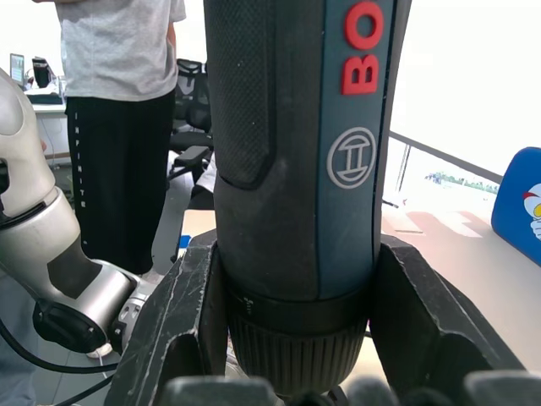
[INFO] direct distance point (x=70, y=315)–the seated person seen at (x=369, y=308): seated person not visible
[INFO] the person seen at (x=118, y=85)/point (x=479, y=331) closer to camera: point (x=479, y=331)
